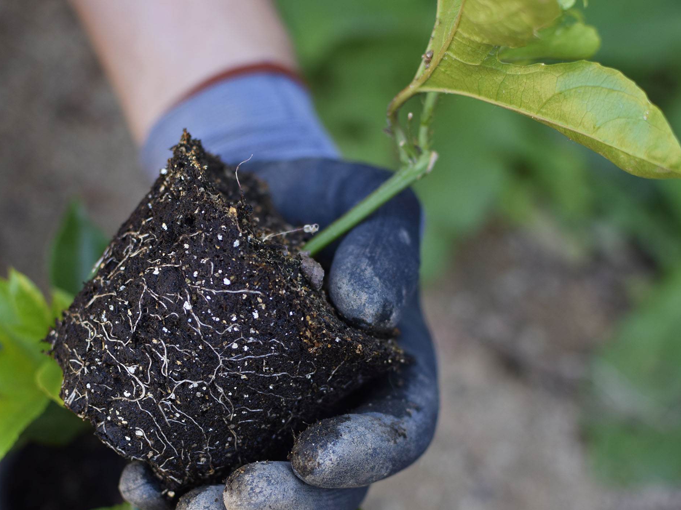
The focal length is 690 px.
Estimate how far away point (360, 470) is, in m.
0.206
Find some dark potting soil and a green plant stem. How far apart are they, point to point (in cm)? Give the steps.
Dark potting soil: pixel (206, 329), depth ≈ 21.0 cm
Green plant stem: pixel (395, 184), depth ≈ 22.8 cm
Gap across the image ≈ 7.6 cm
Depth gap = 22.8 − 21.0 = 1.8 cm
Straight-line distance = √(gap across the image² + depth gap²) = √(7.6² + 1.8²) = 7.8 cm
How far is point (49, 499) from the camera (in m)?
0.306
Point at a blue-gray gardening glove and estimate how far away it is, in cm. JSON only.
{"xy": [357, 299], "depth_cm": 22.5}
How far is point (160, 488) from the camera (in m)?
0.224
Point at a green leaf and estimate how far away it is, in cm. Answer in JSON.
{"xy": [568, 105], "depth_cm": 18.6}
